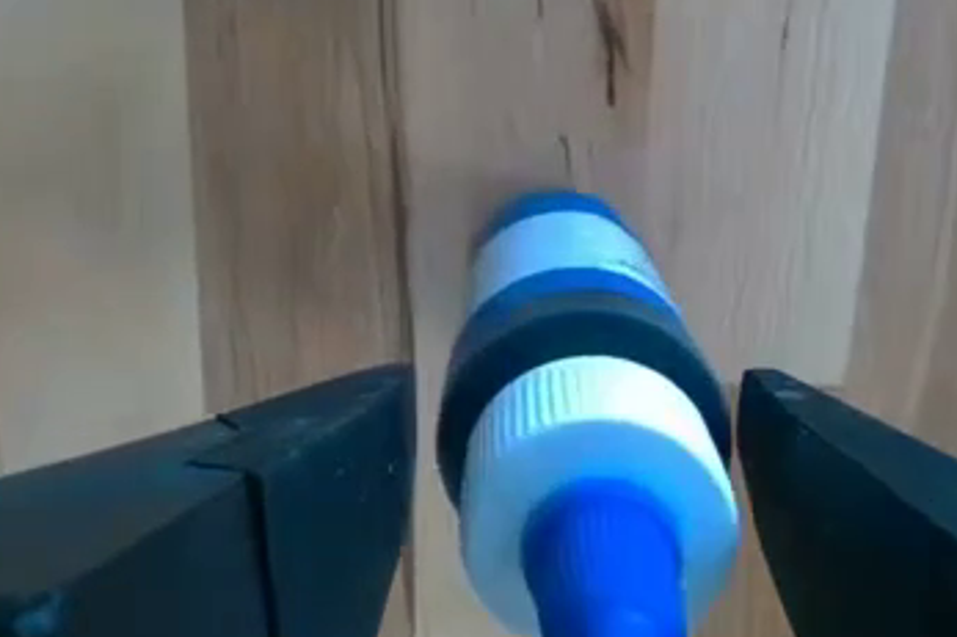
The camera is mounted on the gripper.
<question>What's the depth to the larger blue bottle located at 555,439?</question>
<answer>roughly 8.0 centimetres</answer>
<question>Lateral offset, tool tip to the larger blue bottle located at 555,439?</question>
<answer>0.6 centimetres left</answer>
